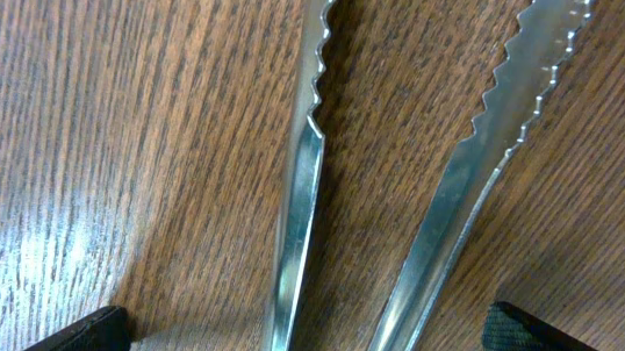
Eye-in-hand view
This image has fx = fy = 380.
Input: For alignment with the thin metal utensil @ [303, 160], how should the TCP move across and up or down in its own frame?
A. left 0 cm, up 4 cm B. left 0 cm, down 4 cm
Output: A. left 0 cm, up 4 cm
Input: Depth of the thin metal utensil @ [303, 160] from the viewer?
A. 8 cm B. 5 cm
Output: A. 8 cm
